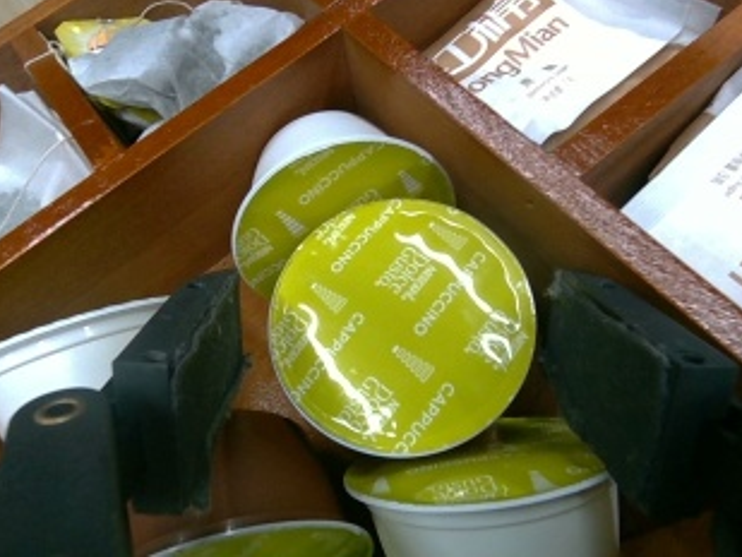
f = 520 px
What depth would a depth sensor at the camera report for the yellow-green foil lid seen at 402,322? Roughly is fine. It's 101 millimetres away.
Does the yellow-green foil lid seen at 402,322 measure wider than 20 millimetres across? yes
